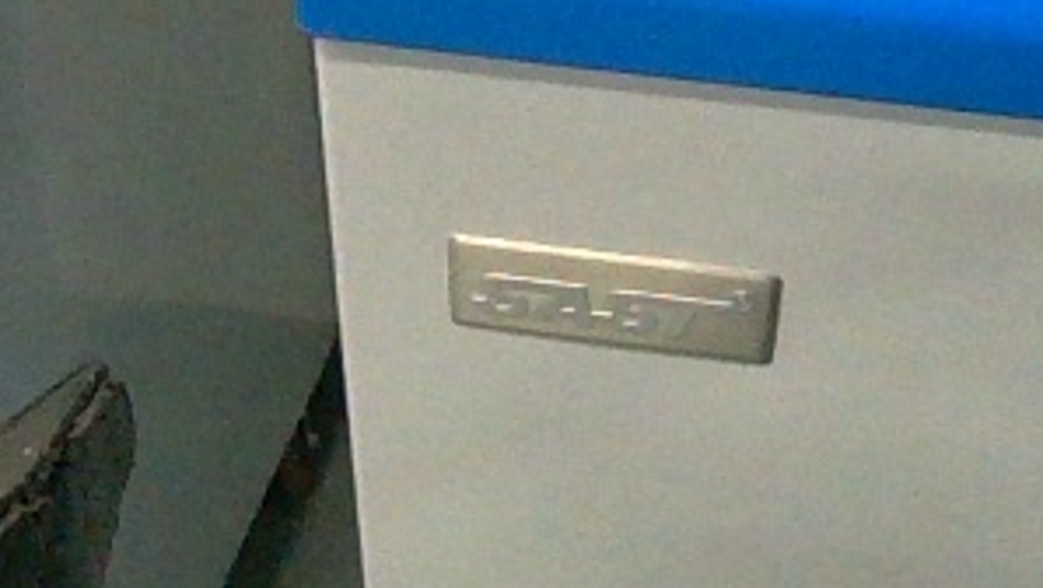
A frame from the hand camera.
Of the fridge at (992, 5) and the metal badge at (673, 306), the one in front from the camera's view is the fridge.
